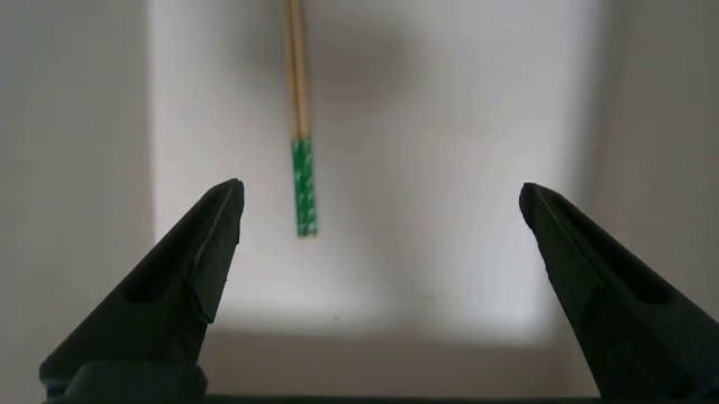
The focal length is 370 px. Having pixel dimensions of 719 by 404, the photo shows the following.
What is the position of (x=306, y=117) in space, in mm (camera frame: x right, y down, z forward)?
(-37, -60, 265)

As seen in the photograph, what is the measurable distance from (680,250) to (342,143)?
205 mm

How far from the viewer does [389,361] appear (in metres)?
0.31

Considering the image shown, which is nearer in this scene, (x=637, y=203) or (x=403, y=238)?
(x=637, y=203)

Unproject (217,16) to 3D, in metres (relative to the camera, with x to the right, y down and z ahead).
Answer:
(-0.097, -0.127, 0.253)

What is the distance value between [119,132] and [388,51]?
18.6 cm

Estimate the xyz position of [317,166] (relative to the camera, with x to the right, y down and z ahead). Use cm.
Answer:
(-3.0, -2.5, 27.4)

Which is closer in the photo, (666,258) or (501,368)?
(666,258)

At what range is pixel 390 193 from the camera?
27.7 cm

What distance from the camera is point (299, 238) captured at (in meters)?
0.29

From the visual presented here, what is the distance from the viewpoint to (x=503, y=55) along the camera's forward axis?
0.25 m

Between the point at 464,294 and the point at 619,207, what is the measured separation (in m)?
0.12

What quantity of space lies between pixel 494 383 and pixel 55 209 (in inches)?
13.27

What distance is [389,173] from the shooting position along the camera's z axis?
27.3 centimetres

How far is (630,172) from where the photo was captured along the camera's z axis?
0.22 m

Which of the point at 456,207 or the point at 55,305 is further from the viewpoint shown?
the point at 456,207

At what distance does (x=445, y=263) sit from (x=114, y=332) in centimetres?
25.1

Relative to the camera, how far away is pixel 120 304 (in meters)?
0.07

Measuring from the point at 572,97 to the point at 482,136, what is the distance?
67 millimetres

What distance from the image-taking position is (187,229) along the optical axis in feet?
0.31

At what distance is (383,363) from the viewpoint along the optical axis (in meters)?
0.31
